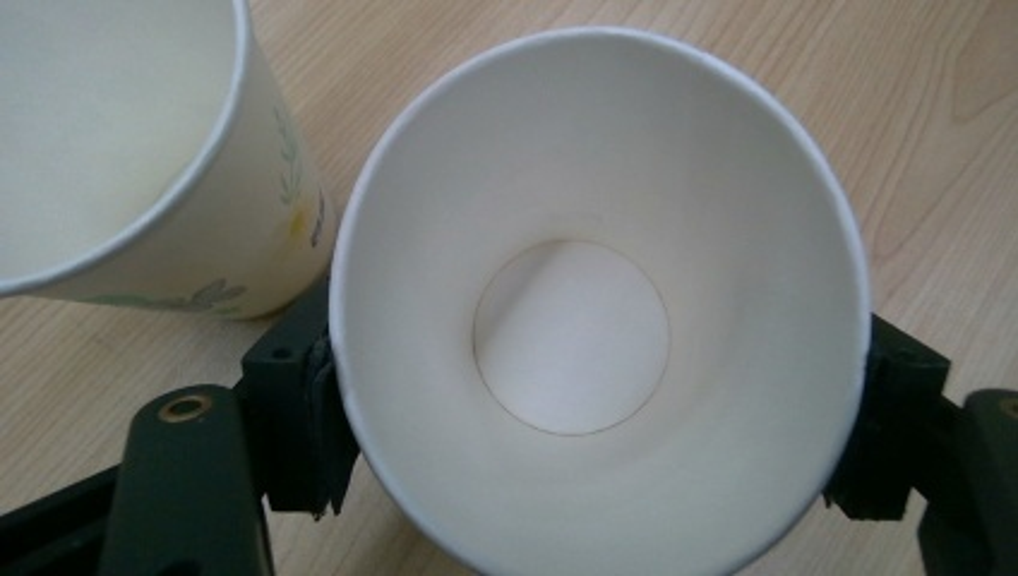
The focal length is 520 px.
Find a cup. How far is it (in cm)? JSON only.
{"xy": [599, 320], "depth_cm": 13.0}
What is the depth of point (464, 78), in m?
0.076
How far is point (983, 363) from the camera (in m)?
0.150
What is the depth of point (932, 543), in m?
0.064
